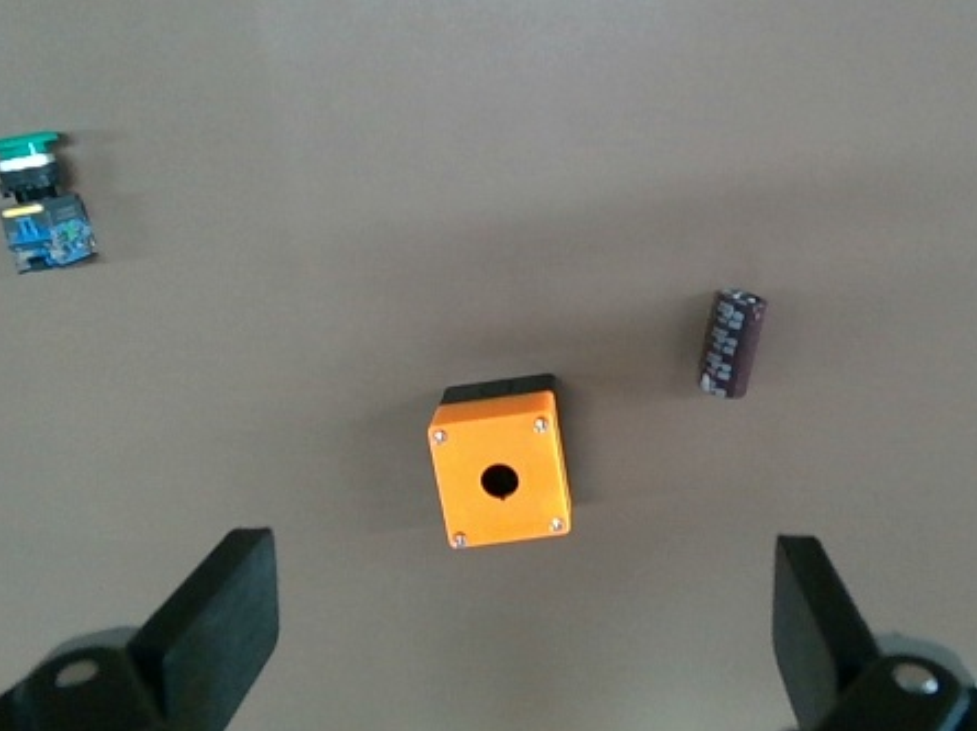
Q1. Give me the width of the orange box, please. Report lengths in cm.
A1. Somewhere near 7.5 cm.

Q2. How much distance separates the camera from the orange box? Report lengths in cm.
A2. I'd estimate 48.4 cm.

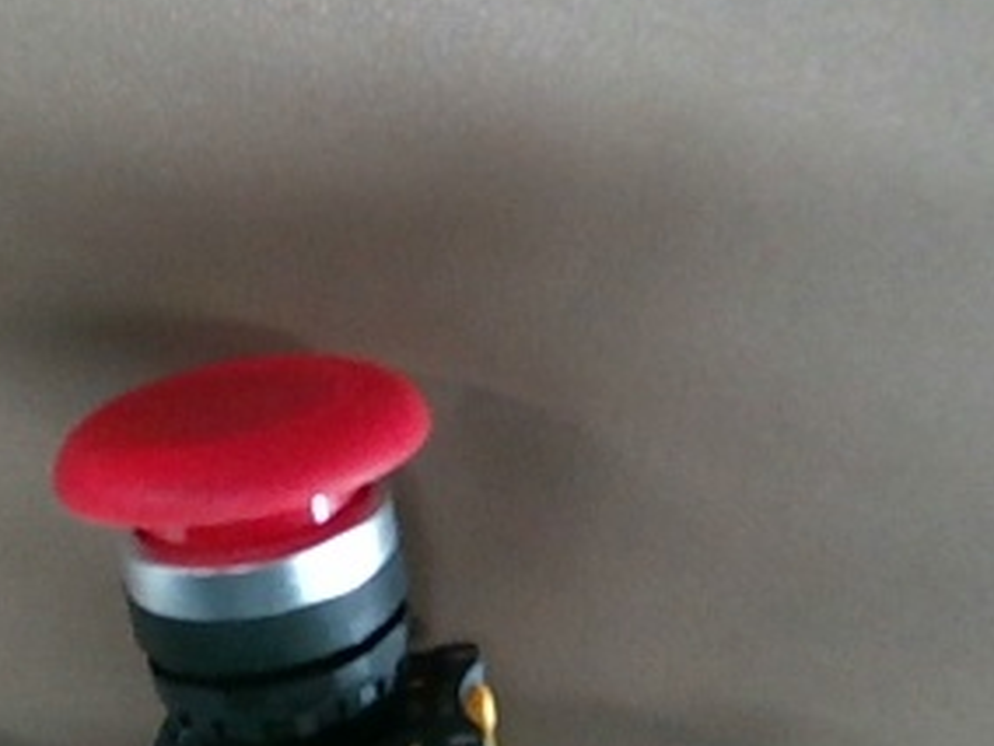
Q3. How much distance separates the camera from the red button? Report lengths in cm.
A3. I'd estimate 13.0 cm.

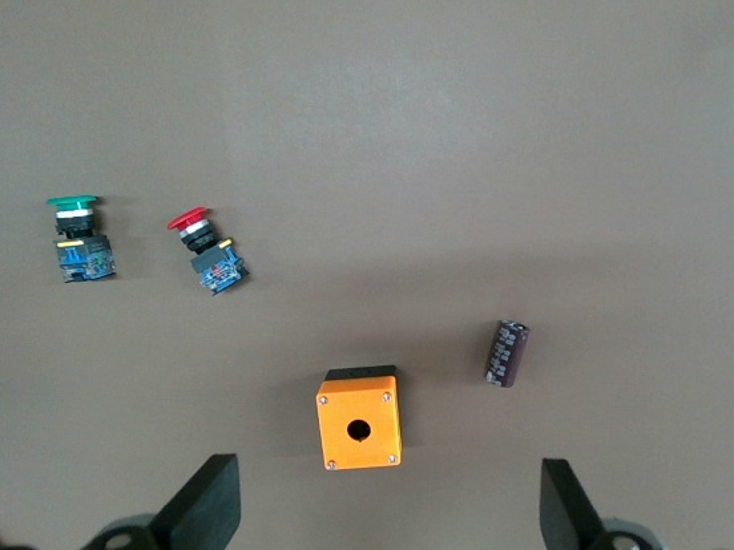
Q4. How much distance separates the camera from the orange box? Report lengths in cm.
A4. I'd estimate 47.2 cm.

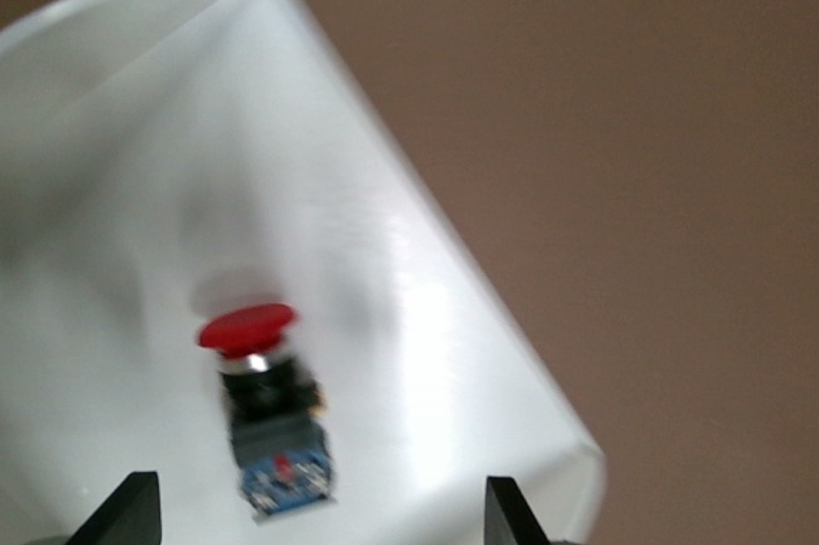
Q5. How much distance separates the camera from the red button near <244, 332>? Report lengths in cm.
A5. I'd estimate 23.9 cm.

